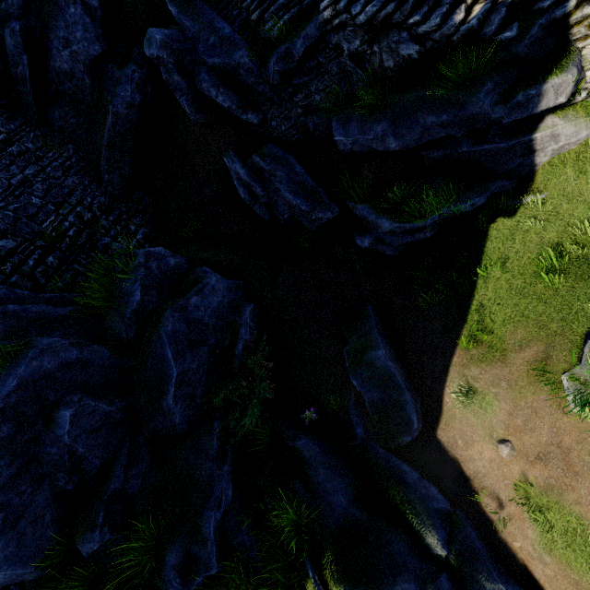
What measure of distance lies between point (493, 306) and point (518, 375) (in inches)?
63.9

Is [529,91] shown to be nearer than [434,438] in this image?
Yes

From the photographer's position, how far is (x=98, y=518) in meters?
5.49

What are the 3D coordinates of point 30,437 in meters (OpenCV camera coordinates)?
(-4.82, 2.60, 5.38)

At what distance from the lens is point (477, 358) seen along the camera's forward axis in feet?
21.5

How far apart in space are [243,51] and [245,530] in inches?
477

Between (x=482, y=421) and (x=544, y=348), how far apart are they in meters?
1.99

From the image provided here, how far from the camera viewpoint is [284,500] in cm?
578

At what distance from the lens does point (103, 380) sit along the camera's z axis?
6.65m

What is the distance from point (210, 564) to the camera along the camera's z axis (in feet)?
17.5

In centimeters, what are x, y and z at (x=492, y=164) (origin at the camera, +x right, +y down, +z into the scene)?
(440, -290, 657)

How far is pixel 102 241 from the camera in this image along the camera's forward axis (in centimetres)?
1078

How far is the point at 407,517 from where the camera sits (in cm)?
583

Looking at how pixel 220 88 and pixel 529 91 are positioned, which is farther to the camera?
pixel 220 88

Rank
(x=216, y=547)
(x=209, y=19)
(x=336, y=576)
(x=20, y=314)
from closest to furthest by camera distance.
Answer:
(x=336, y=576)
(x=216, y=547)
(x=20, y=314)
(x=209, y=19)

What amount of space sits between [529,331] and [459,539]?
4277mm

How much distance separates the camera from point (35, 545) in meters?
5.41

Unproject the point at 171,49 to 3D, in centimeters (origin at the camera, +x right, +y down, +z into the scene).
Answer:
(-372, -743, 892)

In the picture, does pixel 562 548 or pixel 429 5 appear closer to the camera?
pixel 562 548

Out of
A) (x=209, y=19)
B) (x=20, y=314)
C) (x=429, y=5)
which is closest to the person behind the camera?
(x=429, y=5)

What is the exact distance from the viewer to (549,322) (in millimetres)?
5539

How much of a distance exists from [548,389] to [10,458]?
956cm

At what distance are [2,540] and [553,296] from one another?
1088 cm
